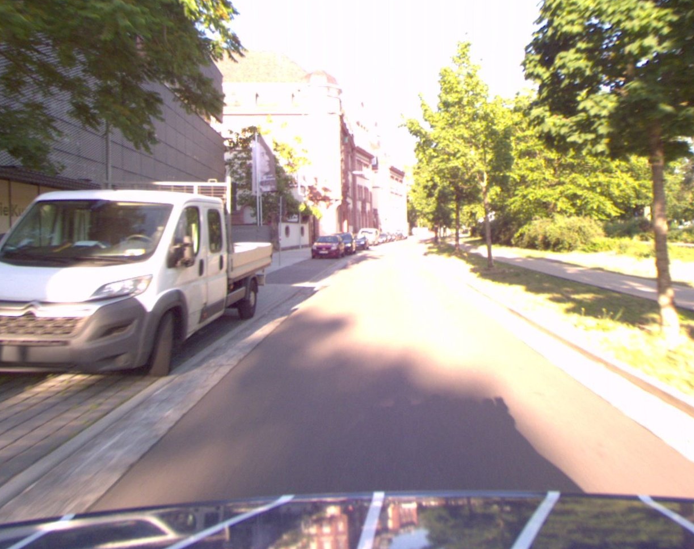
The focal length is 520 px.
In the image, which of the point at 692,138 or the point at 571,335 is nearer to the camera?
the point at 692,138

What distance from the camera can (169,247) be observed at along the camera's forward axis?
6.18 meters

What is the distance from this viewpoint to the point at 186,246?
673cm

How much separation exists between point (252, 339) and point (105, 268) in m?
3.36

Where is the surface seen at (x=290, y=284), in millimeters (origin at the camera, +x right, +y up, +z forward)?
(-1821, -288, 17192)

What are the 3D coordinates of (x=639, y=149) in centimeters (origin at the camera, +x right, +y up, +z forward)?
(373, 160, 624)

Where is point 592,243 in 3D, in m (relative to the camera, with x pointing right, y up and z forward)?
(12.12, 1.54, 24.63)

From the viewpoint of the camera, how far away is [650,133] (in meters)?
5.58

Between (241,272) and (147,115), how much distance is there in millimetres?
5171

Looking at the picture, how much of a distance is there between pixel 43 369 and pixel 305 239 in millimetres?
44907

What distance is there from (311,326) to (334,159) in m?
50.3

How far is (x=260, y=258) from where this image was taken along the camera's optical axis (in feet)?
33.5

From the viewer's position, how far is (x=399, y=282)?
16.9 metres

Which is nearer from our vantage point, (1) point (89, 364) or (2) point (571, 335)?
(1) point (89, 364)

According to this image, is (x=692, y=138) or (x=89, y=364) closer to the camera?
(x=89, y=364)

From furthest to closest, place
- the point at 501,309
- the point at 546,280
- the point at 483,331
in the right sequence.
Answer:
the point at 546,280 → the point at 501,309 → the point at 483,331

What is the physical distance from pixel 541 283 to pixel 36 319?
42.6ft

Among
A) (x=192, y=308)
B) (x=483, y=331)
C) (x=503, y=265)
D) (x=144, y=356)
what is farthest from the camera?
(x=503, y=265)

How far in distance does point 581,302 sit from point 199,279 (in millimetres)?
8212

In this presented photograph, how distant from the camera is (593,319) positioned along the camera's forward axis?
30.1 feet

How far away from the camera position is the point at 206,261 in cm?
728

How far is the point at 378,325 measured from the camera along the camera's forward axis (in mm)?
9246

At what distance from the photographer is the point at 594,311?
9937 mm
